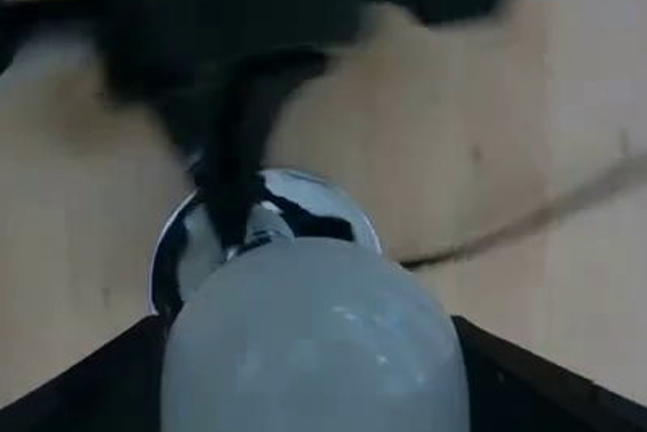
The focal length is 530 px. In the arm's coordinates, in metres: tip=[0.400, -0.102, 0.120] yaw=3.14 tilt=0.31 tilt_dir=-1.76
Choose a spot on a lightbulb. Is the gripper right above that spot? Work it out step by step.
Lightbulb: pixel (315, 385)
Where the gripper would land: (301, 335)
Error right in the picture ≈ -0.001 m
Error up in the picture ≈ -0.002 m
Picture right, in the arm's axes = (cos(yaw), sin(yaw)) = (cos(3.14), sin(3.14)) = (-1.000, 0.002)
Picture up, in the arm's axes = (-sin(yaw), cos(yaw)) = (-0.002, -1.000)
Move = error right · picture right + error up · picture up = -0.001 · (-1.000, 0.002) + (-0.002) · (-0.002, -1.000) = (0.001, 0.002) m
New position = tip + move = (0.400, -0.102) + (0.001, 0.002) = (0.401, -0.100) m
Distance to move = √(0.001² + 0.002²) = 0.002 m
Lined up (within 0.02 m)? 0.002 < 0.02, so yes
